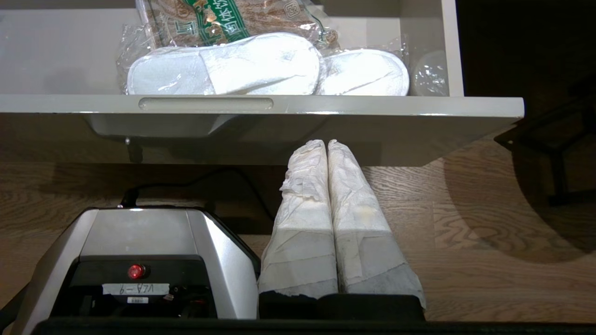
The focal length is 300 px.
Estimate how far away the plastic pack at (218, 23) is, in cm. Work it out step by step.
True size ≈ 28.7 cm
Edges: (143, 23), (325, 24)
Apparent size = √((325 − 143)² + (24 − 23)²) = 182 px
Distance from the camera = focal length × true size ÷ apparent size = 300 × 28.7 ÷ 182 = 47.3 cm
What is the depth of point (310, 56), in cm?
41.6
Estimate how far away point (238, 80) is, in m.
0.412
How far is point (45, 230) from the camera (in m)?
0.832
